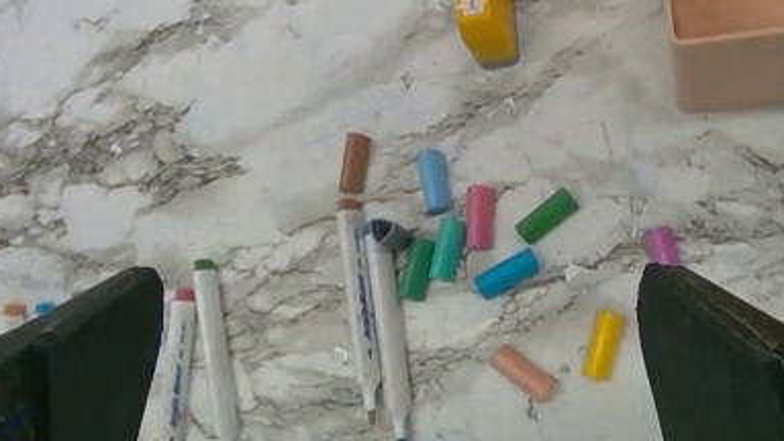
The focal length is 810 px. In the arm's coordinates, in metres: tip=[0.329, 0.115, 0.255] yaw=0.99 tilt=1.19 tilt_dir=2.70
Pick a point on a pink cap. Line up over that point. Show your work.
Pink cap: pixel (480, 201)
Where the gripper would land: (588, 358)
Offset right in the image ≈ -0.046 m
Offset up in the image ≈ 0.076 m
Image right, in the arm's axes = (cos(yaw), sin(yaw)) = (cos(0.99), sin(0.99)) = (0.549, 0.836)
Image up, in the arm's axes = (-sin(yaw), cos(yaw)) = (-0.836, 0.549)
Move = offset right · image right + offset up · image up = -0.046 · (0.549, 0.836) + 0.076 · (-0.836, 0.549) = (-0.089, 0.003) m
Goal = tip + move = (0.329, 0.115) + (-0.089, 0.003) = (0.240, 0.118) m
Distance to move = √((-0.089)² + 0.003²) = 0.089 m
Lined up before the move (within 0.02 m)? 0.089 ≥ 0.02, so no
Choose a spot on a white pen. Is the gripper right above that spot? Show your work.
White pen: pixel (203, 270)
Where the gripper would land: (588, 358)
Offset right in the image ≈ -0.200 m
Offset up in the image ≈ 0.052 m
Image right, in the arm's axes = (cos(yaw), sin(yaw)) = (cos(0.99), sin(0.99)) = (0.549, 0.836)
Image up, in the arm's axes = (-sin(yaw), cos(yaw)) = (-0.836, 0.549)
Move = offset right · image right + offset up · image up = -0.200 · (0.549, 0.836) + 0.052 · (-0.836, 0.549) = (-0.153, -0.139) m
Goal = tip + move = (0.329, 0.115) + (-0.153, -0.139) = (0.176, -0.024) m
Distance to move = √((-0.153)² + (-0.139)²) = 0.207 m
Lined up (within 0.02 m)? 0.207 ≥ 0.02, so no
